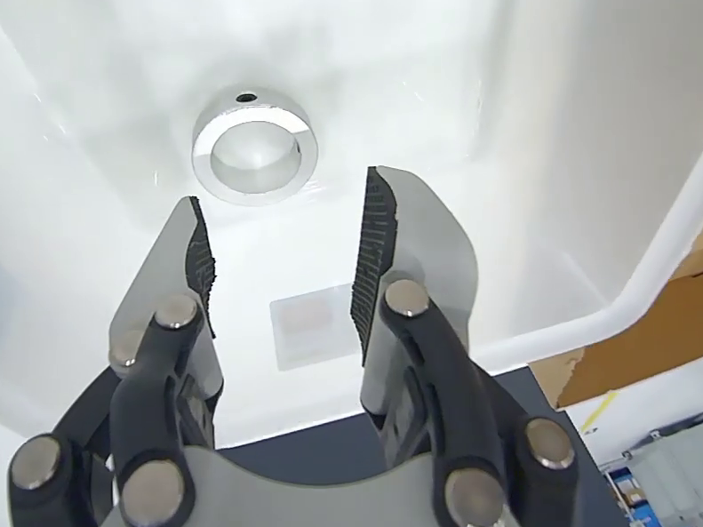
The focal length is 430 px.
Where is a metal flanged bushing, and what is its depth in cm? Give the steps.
Location: (252, 142)
Opposite edges: (192, 146), (316, 146)
Size in pixels = 316 - 192 = 124 px
Physical size ~ 4.9 cm
Distance from the camera = focal length * physical size / size in pixels = 430 * 4.9 / 124 = 17.0 cm
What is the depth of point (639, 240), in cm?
13.1
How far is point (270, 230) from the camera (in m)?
0.216
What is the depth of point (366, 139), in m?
0.192
